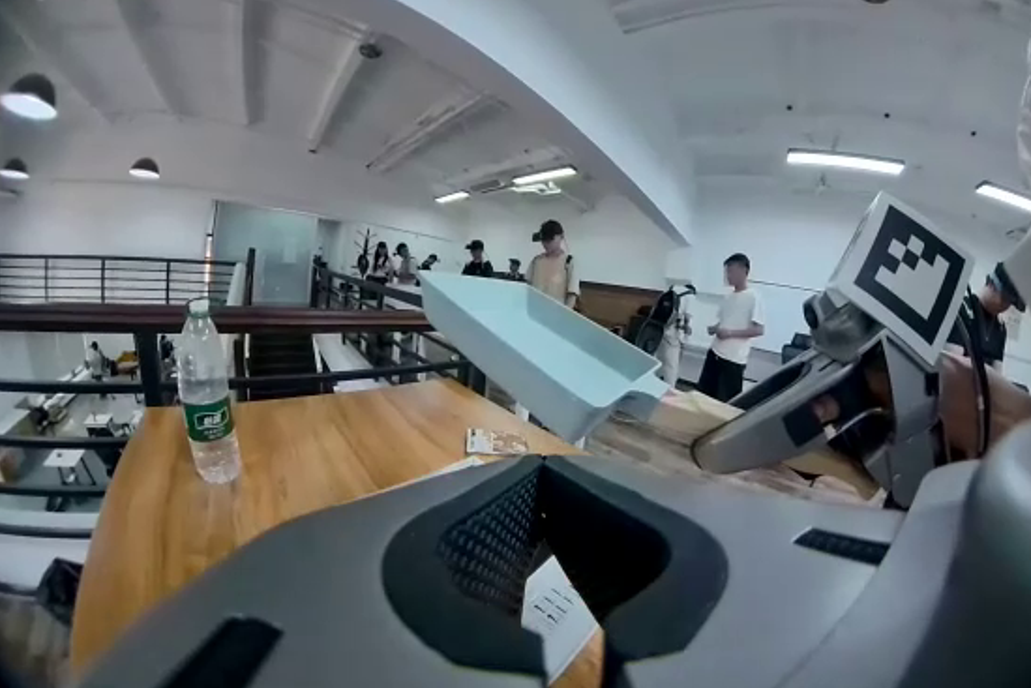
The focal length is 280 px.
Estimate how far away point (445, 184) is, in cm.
591.5
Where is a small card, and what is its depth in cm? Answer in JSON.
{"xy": [482, 441], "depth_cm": 64.4}
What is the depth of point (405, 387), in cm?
90.9
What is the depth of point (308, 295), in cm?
540.0
